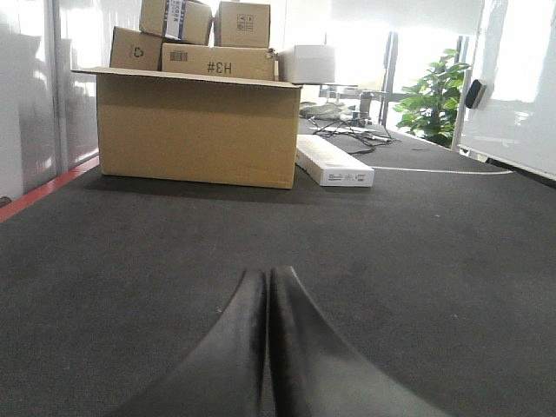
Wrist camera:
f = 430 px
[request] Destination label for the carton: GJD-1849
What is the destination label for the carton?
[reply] GJD-1849
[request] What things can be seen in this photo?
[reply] There are cardboard boxes, a long white box, dark cables, a green leafy plant, white panels, a dark surface and the gripper's dark fingers.
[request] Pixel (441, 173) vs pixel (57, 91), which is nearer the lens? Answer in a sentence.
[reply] The nearer one is pixel (57, 91).
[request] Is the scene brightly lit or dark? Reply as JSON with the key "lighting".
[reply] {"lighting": "bright"}
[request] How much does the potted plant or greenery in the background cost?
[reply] I can't tell the cost of the greenery from a photo.
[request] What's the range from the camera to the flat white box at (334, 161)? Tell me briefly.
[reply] Looks like 114.4cm.
